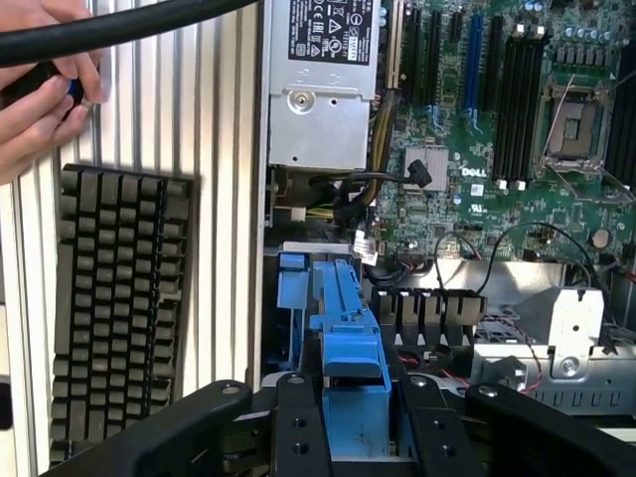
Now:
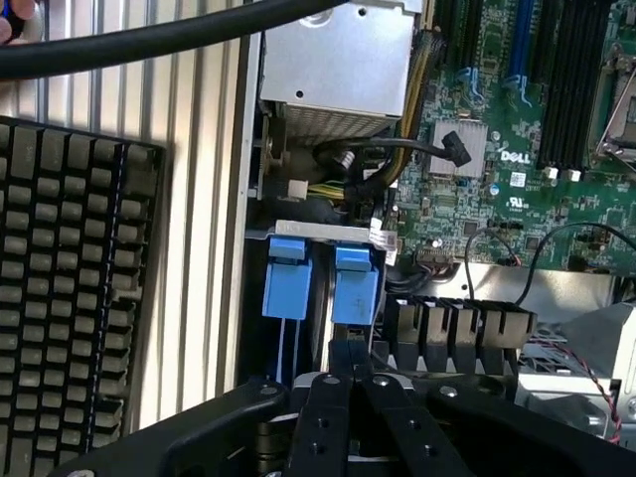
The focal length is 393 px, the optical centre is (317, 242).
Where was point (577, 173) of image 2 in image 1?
[523, 183]
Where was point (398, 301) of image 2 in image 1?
[380, 293]
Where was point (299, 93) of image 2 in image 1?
[294, 158]
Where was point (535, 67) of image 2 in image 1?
[485, 99]
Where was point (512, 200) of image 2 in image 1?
[473, 206]
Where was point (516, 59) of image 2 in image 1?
[468, 94]
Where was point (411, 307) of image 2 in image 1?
[389, 297]
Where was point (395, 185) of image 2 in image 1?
[373, 203]
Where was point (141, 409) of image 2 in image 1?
[183, 387]
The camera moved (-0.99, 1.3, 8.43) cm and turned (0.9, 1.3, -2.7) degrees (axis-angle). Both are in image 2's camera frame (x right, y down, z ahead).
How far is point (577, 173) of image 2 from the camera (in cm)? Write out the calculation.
Same point in image 1: (523, 183)
Lens distortion: small
With the camera's turn undone = (523, 183) rotated by (-0.9, -1.3, 2.7) degrees = (514, 199)
Disparity in x = 514 − 577 = -63 px
Pixels from centre = 514 − 317 = 197 px
Depth = (focal length × move right − pixels from centre × move ahead) ÷ disparity = (393 × (-0.99) − 197 × 8.43) ÷ (-63) = (-389.07 − 1660.71) ÷ (-63) = -2049.78 ÷ (-63) = 32.5 cm
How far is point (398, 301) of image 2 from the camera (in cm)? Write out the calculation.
Same point in image 1: (380, 293)
Lens distortion: small
With the camera's turn undone = (380, 293) rotated by (-0.9, -1.3, 2.7) degrees = (368, 302)
Disparity in x = 368 − 398 = -30 px
Pixels from centre = 368 − 317 = 51 px
Depth = (focal length × move right − pixels from centre × move ahead) ÷ disparity = (393 × (-0.99) − 51 × 8.43) ÷ (-30) = (-389.07 − 429.93) ÷ (-30) = -819 ÷ (-30) = 27.3 cm
